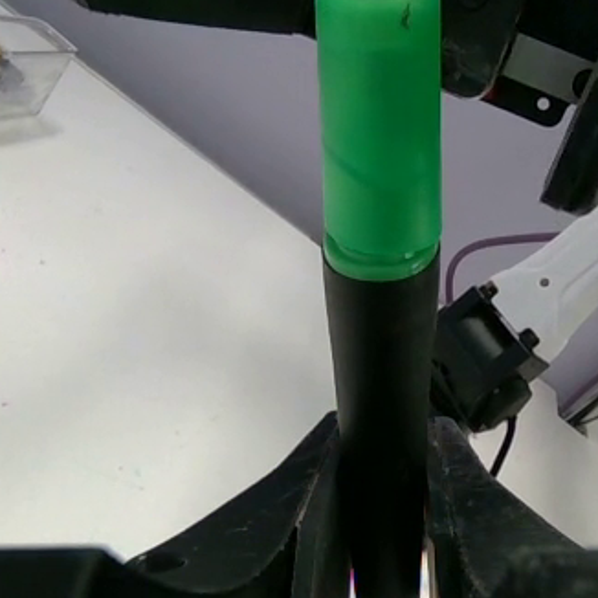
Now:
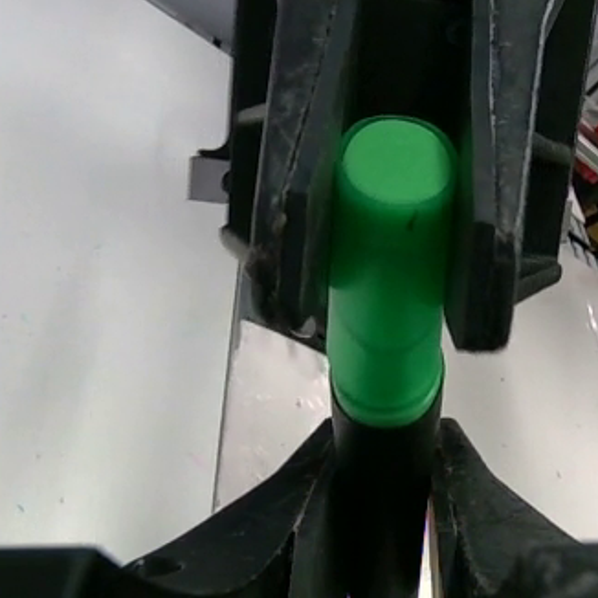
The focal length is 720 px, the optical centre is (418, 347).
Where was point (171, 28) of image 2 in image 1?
[306, 245]
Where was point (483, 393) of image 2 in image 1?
out of view
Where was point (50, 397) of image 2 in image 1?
hidden
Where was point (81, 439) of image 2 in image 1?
hidden
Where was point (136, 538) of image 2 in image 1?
out of view
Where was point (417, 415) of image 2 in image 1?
moved
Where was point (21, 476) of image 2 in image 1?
out of view
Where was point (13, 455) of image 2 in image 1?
out of view
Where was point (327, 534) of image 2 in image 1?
on the gripper
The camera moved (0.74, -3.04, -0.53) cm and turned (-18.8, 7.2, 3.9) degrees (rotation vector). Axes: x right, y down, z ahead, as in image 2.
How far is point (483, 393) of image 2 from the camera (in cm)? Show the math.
Same point in image 1: out of view, so can't triangulate
Depth by eye ≈ 65.5 cm
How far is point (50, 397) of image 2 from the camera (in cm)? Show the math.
Same point in image 1: hidden, so can't triangulate
Depth by eye ≈ 36.3 cm
